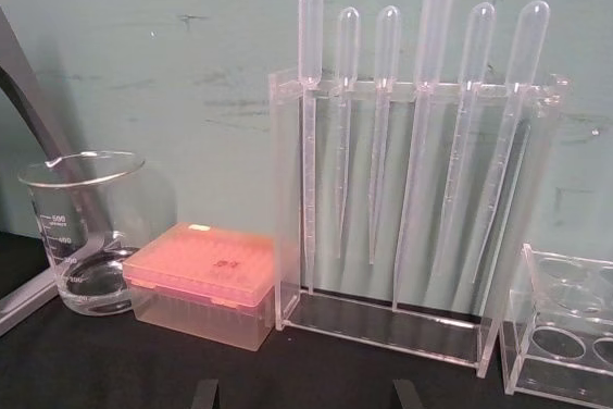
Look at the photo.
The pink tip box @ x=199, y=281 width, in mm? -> 118 mm
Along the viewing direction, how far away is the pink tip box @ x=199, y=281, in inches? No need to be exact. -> 12 in
